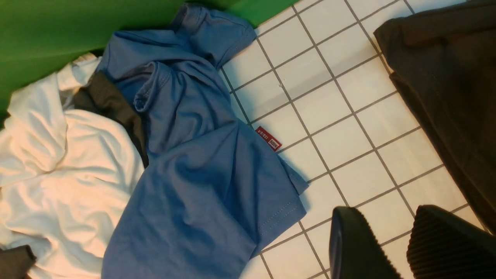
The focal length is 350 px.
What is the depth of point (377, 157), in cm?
32.9
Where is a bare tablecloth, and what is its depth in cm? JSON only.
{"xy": [341, 140], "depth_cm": 33.8}
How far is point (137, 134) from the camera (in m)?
0.33
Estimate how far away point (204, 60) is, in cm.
34.6
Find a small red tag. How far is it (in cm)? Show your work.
Position in the image: (268, 139)
Edges: (257, 127), (279, 148)
Size in the image = sqrt((279 - 257)^2 + (148 - 127)^2) = 30 px
True size ≈ 3.1 cm
Depth = focal length * true size / size in the image = 350 * 3.1 / 30 = 36.2 cm
